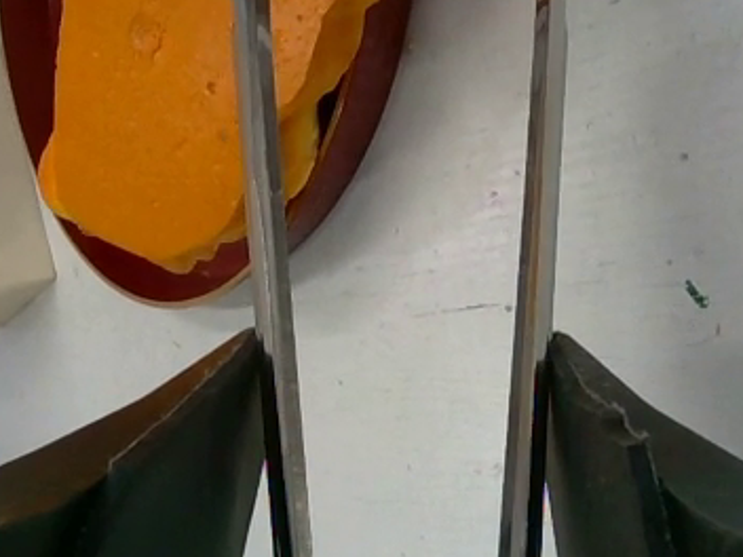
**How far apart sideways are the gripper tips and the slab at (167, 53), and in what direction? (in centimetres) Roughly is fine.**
left: 7

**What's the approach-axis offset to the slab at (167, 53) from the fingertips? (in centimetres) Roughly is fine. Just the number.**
11

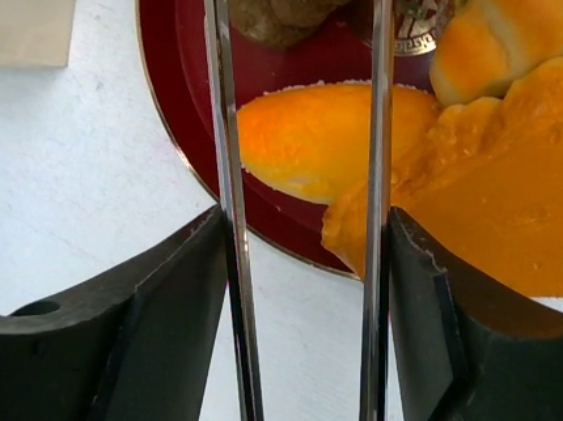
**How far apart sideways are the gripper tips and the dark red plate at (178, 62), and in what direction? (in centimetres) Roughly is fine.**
left: 9

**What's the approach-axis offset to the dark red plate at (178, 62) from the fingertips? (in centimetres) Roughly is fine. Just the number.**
16

